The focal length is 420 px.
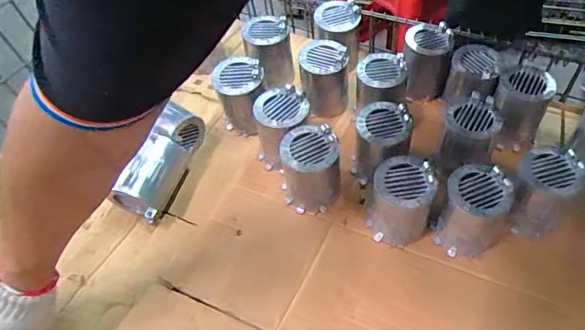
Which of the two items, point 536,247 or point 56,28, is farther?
point 536,247

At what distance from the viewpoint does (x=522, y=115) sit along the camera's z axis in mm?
672

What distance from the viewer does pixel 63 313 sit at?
2.074 ft

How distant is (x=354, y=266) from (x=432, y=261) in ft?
0.381

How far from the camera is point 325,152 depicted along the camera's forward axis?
614 mm

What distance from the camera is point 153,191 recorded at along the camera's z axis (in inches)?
27.02

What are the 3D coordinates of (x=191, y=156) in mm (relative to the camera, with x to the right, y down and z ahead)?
(-174, -14, 775)

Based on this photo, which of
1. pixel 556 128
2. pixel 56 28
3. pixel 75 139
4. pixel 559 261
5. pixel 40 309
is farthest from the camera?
pixel 556 128

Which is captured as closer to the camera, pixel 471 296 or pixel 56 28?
pixel 56 28

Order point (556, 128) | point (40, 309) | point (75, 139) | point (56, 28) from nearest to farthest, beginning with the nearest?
point (56, 28) → point (75, 139) → point (40, 309) → point (556, 128)

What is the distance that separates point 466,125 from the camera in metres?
0.610

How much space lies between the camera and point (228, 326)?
0.583 metres

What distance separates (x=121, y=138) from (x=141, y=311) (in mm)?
302

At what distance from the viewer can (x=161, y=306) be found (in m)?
0.614

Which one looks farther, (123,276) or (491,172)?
(123,276)

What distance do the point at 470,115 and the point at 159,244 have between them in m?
0.523

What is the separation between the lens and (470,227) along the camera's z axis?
53.5cm

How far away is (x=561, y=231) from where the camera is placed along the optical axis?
59.9cm

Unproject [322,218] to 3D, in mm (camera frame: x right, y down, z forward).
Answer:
(51, 87, 677)

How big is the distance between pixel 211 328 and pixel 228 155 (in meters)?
0.313

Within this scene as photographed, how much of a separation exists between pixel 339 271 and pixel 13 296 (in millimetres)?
387

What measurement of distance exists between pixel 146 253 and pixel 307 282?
0.255 m

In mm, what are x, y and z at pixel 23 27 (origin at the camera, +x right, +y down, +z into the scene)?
(-472, -244, 829)
